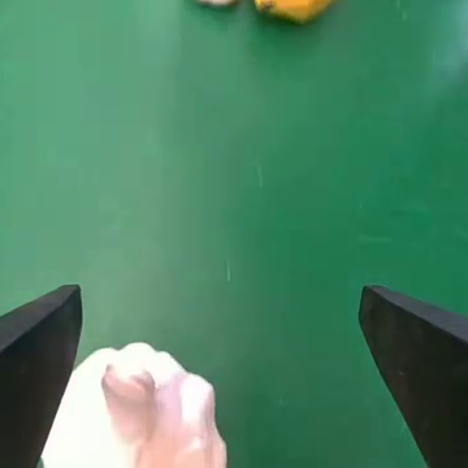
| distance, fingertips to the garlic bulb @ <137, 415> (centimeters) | 3 |
